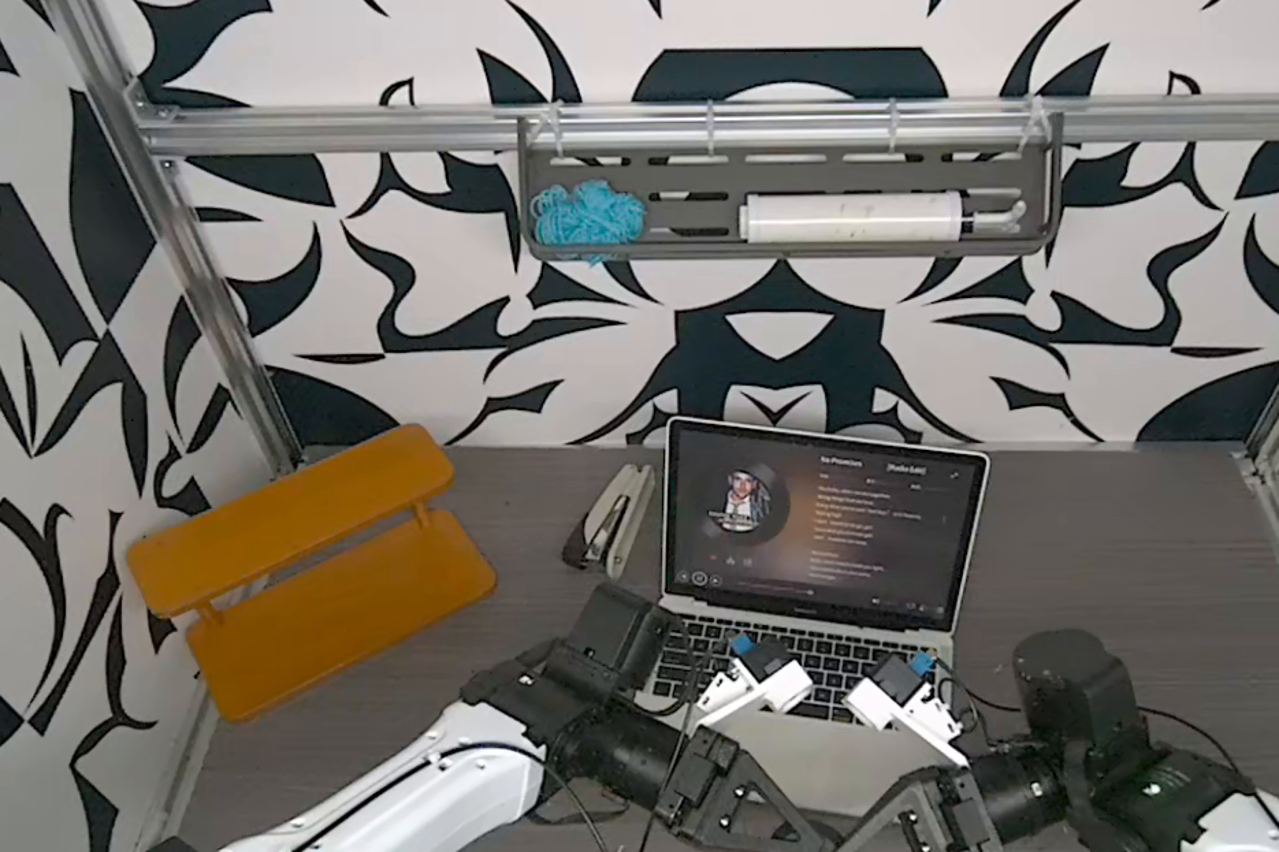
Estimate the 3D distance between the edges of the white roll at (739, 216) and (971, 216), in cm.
20.4
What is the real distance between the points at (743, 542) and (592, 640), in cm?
36.8
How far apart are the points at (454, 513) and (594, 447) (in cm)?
20.0
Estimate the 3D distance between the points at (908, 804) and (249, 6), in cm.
83.7
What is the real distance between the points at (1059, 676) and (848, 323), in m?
0.607
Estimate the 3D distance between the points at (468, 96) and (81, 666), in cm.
60.5
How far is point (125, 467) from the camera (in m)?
0.965
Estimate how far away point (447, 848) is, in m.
0.535
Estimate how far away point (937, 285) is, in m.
1.100
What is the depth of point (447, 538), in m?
1.132
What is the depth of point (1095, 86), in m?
0.937
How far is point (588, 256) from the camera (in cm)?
93.3
